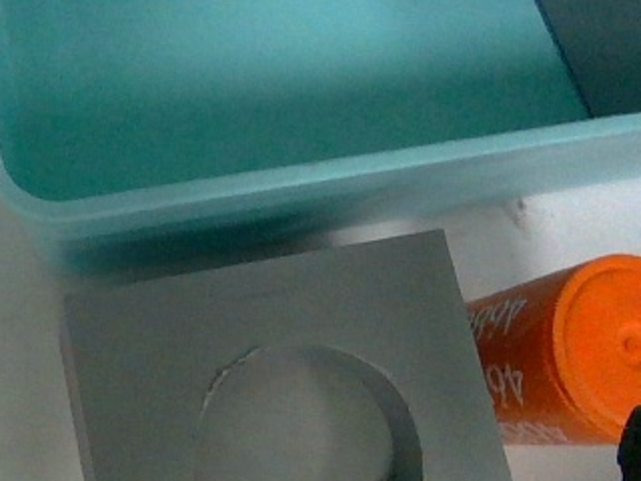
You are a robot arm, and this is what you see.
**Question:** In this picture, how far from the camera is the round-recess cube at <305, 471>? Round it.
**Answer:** 17 cm.

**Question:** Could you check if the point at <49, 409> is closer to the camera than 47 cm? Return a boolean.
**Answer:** True

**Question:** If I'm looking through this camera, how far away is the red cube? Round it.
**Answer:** Not visible.

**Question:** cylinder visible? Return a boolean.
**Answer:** True

